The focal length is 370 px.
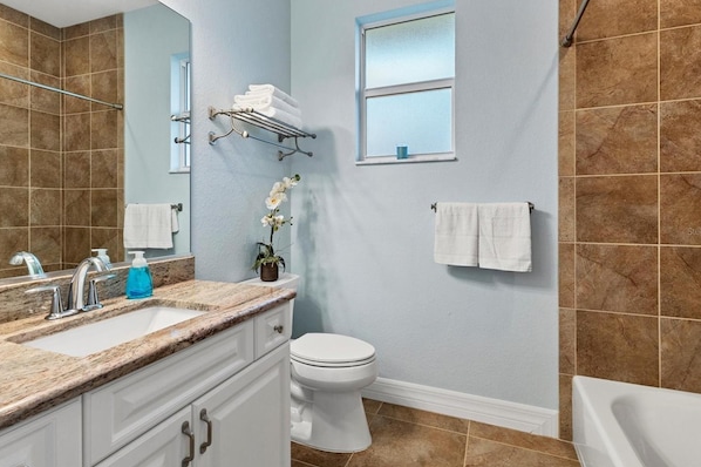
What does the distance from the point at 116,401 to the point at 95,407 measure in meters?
0.05

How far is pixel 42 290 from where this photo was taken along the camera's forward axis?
1.05 metres

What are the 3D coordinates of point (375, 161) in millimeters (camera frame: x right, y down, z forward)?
(150, -426, 2164)

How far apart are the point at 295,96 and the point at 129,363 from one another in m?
1.98

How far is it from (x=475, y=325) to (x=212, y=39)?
196 centimetres

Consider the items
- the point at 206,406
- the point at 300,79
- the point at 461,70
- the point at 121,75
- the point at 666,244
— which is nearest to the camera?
the point at 206,406

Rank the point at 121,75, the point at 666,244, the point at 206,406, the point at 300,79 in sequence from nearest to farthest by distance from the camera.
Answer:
the point at 206,406, the point at 121,75, the point at 666,244, the point at 300,79

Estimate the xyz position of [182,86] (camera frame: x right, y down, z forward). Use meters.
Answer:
(-0.72, -0.63, 1.58)

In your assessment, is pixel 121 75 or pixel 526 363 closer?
pixel 121 75

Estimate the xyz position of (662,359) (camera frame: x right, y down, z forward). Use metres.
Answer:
(1.41, 0.57, 1.64)

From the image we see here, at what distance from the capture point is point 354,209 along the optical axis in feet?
7.33

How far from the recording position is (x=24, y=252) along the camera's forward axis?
1.08 m

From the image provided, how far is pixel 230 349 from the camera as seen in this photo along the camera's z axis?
1.07 metres

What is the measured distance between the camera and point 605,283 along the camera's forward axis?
173cm

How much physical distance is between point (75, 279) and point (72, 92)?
60 centimetres

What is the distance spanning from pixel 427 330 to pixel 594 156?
122cm

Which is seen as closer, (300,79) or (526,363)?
(526,363)

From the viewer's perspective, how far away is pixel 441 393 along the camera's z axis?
2054 millimetres

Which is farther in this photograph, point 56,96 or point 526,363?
point 526,363

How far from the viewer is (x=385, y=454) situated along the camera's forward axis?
169 centimetres

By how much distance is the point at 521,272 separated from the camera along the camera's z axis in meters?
1.88

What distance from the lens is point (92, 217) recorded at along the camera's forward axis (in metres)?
1.26

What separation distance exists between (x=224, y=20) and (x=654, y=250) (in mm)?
2301
